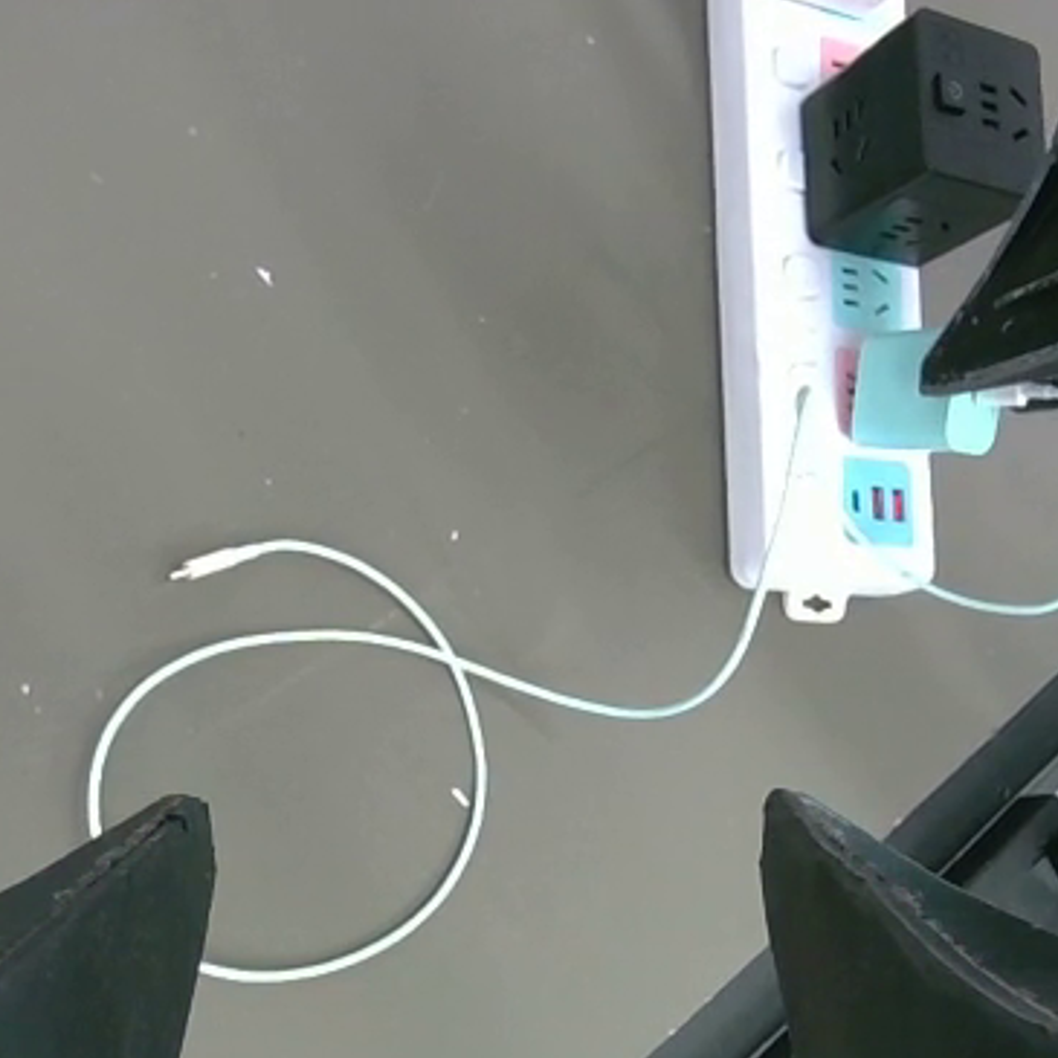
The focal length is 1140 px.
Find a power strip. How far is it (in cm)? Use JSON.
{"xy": [798, 305], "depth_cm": 42.2}
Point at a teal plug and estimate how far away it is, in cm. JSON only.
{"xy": [897, 415], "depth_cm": 40.1}
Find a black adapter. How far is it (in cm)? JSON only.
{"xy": [929, 137], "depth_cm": 37.4}
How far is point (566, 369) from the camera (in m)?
0.416
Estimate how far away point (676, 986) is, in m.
0.412
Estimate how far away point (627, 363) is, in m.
0.426
